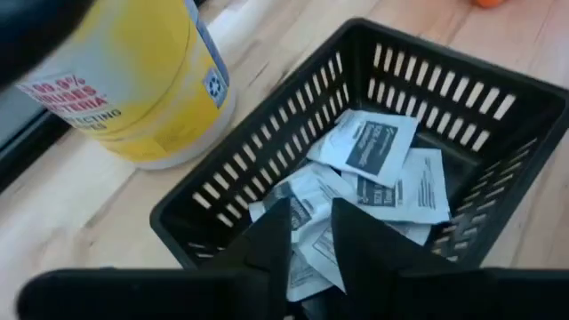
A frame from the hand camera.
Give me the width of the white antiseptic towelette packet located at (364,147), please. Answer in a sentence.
The width across the white antiseptic towelette packet located at (364,147) works out to 47 mm.
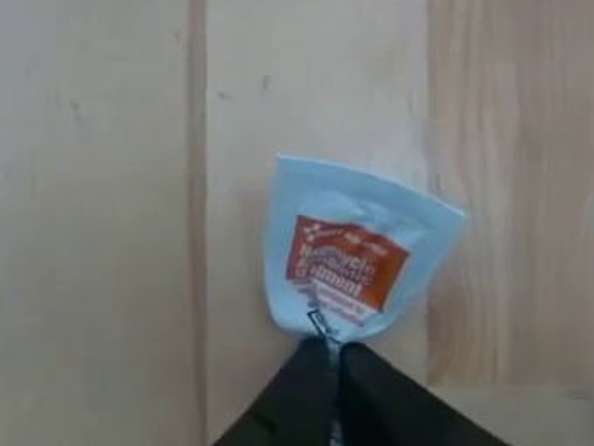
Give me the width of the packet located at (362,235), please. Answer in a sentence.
The width across the packet located at (362,235) works out to 30 mm.
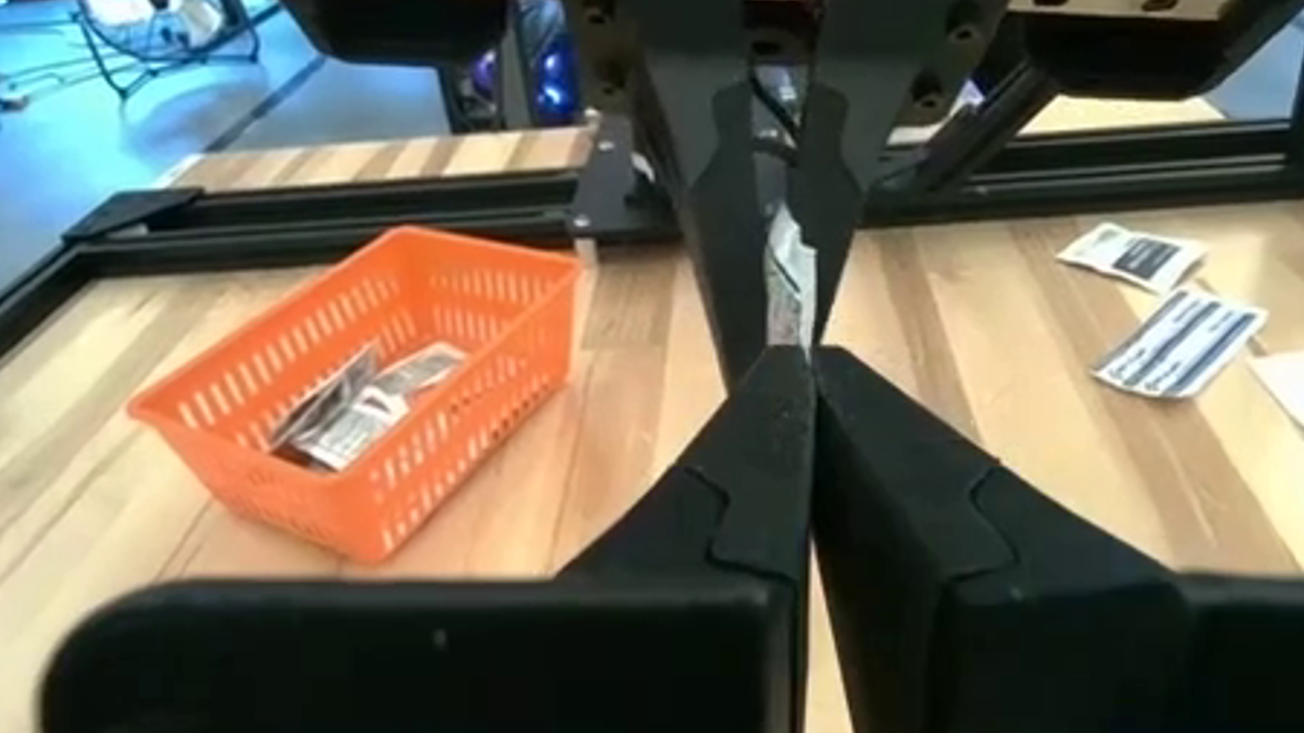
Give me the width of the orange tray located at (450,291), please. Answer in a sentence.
The width across the orange tray located at (450,291) works out to 157 mm.
